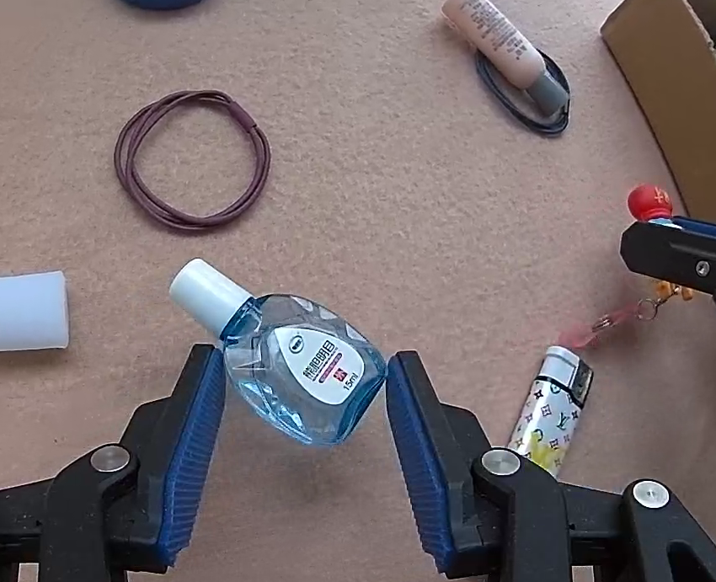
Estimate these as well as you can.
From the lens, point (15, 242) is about 0.13 m away.
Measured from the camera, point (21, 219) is 0.13 m away.
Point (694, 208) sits 0.24 m from the camera.
